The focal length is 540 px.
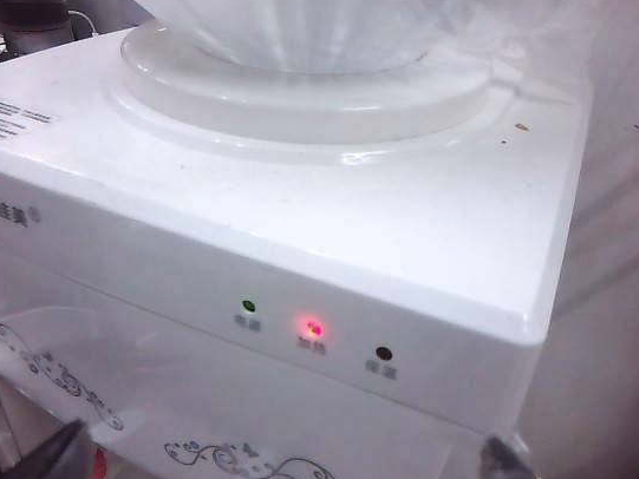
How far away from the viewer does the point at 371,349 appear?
167 millimetres

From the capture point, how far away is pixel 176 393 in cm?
22.3

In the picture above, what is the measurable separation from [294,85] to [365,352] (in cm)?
12.0

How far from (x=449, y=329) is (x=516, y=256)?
37 millimetres

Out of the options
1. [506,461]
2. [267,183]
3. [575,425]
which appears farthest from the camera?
[575,425]

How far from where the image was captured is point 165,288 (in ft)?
0.635

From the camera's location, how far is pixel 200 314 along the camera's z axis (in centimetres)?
19.2

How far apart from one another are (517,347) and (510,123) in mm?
146

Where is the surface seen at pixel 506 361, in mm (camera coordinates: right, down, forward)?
(52, 34, 150)

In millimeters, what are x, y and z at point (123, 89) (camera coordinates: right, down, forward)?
(-94, -72, 258)

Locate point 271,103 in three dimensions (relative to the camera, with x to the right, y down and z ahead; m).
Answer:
(-0.020, -0.056, 0.220)

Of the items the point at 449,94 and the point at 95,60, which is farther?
the point at 95,60

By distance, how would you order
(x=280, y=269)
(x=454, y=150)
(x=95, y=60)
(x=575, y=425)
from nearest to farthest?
(x=280, y=269) < (x=454, y=150) < (x=95, y=60) < (x=575, y=425)

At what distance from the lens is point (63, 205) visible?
0.198 meters

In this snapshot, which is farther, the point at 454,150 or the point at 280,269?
the point at 454,150

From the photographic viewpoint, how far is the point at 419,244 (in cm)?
17.3

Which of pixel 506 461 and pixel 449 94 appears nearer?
pixel 506 461

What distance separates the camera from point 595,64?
14.29 inches

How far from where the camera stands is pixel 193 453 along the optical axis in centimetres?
23.9

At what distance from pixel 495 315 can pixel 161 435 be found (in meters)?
0.166

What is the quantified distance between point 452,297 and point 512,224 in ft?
0.152

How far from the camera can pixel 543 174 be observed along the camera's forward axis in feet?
0.711

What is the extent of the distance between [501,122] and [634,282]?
248mm
